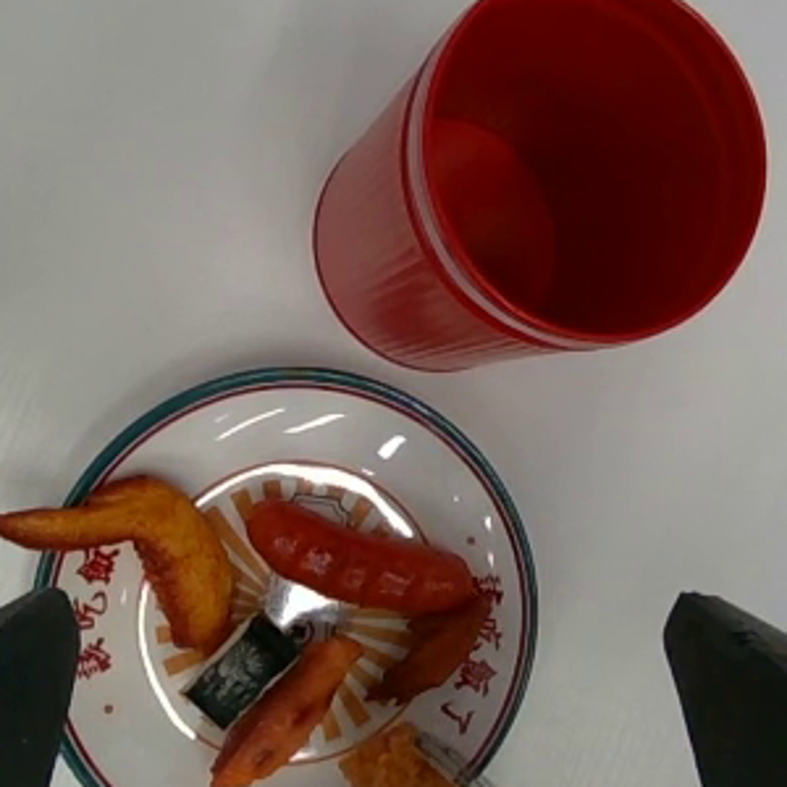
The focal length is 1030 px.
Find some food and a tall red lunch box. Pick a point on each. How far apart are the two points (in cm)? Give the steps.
Food: at (355, 560), depth ≈ 39.8 cm
Tall red lunch box: at (560, 161), depth ≈ 40.2 cm
Difference across the image ≈ 17.6 cm
Depth difference = 40.2 − 39.8 = 0.4 cm
Distance = √(difference across the image² + depth difference²) = √(17.6² + 0.4²) = 17.6 cm
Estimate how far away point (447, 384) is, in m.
0.43
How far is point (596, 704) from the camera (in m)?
0.46
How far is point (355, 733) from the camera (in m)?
0.43
